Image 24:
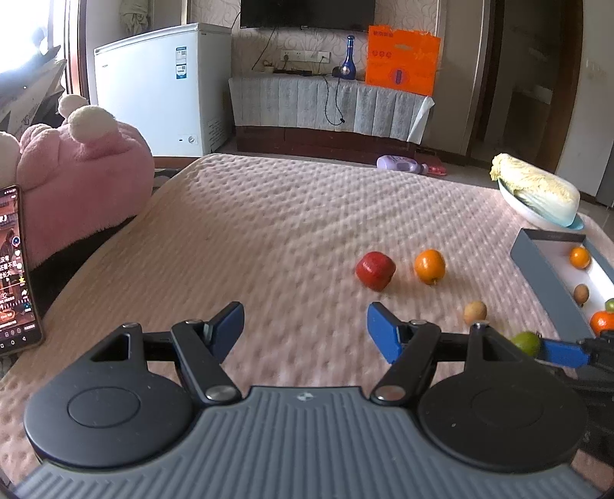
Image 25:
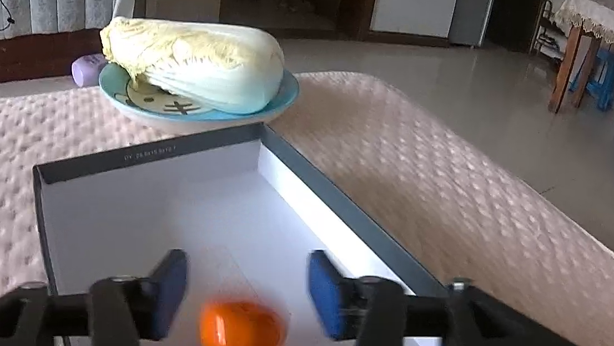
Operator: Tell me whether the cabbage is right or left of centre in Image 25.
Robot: left
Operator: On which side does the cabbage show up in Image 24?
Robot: right
